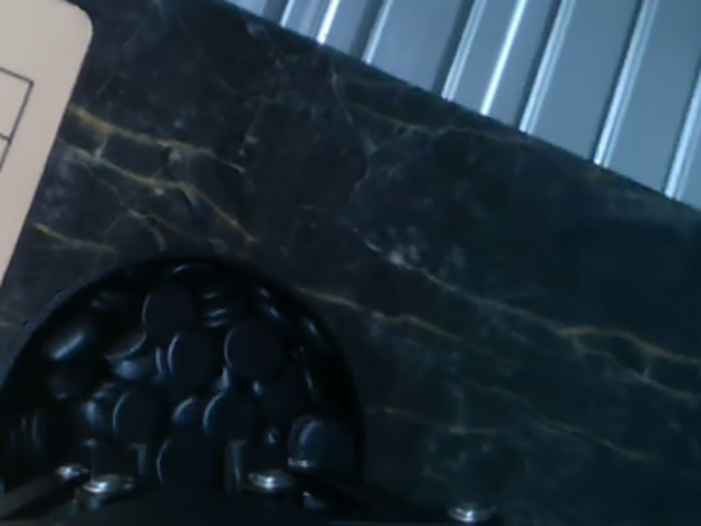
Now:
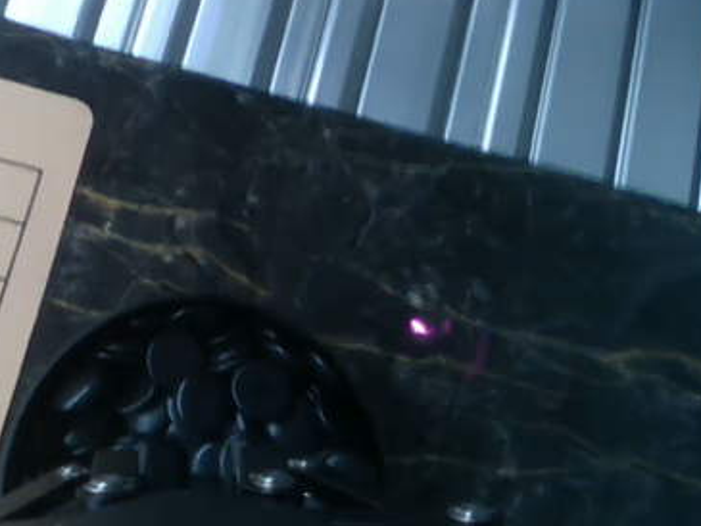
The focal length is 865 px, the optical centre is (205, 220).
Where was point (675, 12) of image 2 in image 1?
out of view
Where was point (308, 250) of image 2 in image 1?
[300, 198]
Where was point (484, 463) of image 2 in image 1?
[438, 420]
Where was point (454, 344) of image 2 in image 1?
[427, 306]
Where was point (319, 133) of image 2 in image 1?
[327, 78]
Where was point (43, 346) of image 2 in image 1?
[21, 272]
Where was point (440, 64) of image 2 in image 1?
[455, 17]
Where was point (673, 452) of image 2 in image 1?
[606, 423]
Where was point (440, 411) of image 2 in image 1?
[405, 369]
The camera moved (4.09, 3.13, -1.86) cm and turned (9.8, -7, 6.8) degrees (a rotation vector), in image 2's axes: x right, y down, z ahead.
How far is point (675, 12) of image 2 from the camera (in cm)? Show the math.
In image 1: out of view, so can't triangulate
Depth ≈ 40.8 cm
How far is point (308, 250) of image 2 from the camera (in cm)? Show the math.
In image 1: (300, 198)
Lens distortion: small
Without the rotation = (300, 198) rotated by (-9.8, 7, -6.8) degrees = (416, 330)
Disparity in x = 416 - 308 = 108 px
Pixels from centre = 416 - 205 = 211 px
Depth = (focal length · move right - pixels from centre · move ahead) / disparity = (865 · 4.09 - 211 · (-1.86)) / 108 = (3537.85 - (-392.46)) / 108 = 3930.31 / 108 = 36.4 cm
